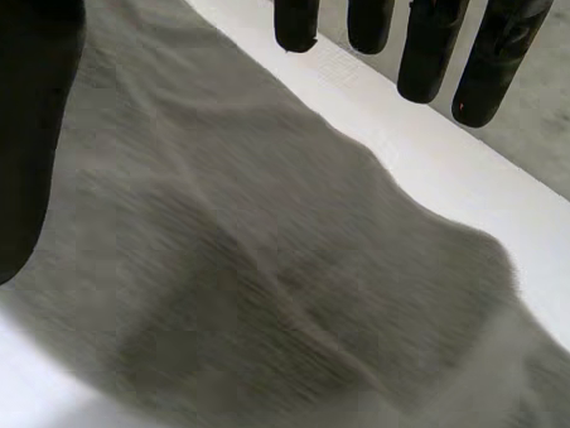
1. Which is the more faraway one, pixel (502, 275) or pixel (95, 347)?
Pixel (502, 275).
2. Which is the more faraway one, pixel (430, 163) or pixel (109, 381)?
Pixel (430, 163).
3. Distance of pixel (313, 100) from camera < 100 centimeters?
Yes.
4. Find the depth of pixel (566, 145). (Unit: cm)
About 61.5 centimeters.
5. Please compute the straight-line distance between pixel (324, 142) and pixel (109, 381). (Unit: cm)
About 33.5 centimeters.
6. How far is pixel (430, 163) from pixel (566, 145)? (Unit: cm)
About 18.6 centimeters.
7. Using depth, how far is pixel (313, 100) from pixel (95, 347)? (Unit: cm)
About 37.6 centimeters.
